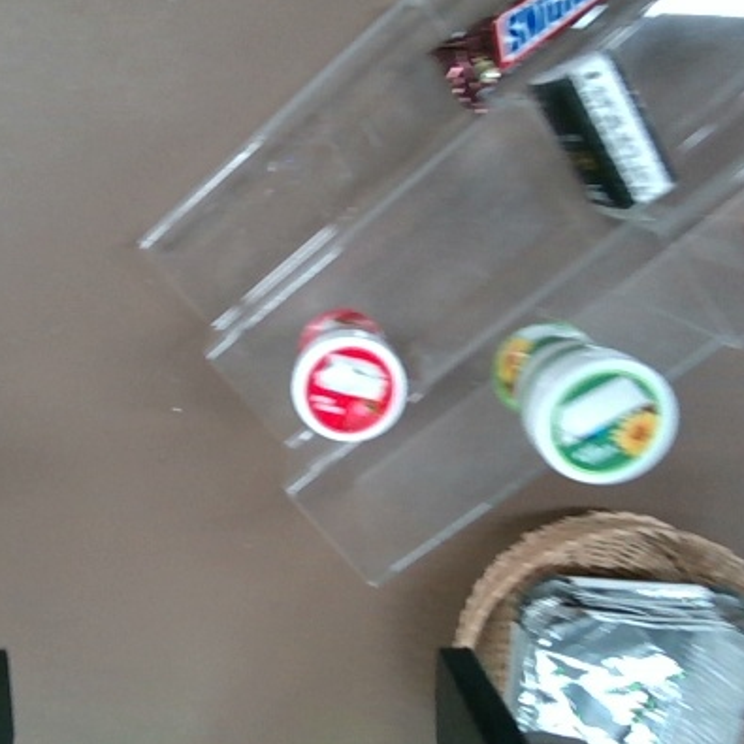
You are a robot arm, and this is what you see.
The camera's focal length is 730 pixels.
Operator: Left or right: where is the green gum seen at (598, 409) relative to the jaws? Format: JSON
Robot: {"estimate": "right"}
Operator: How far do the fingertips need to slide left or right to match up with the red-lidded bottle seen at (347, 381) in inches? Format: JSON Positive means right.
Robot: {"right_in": 1.8}
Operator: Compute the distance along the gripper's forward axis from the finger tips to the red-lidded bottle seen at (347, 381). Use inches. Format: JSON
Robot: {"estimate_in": 8.4}
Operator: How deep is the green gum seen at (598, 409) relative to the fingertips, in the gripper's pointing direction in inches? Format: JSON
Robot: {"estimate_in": 5.8}
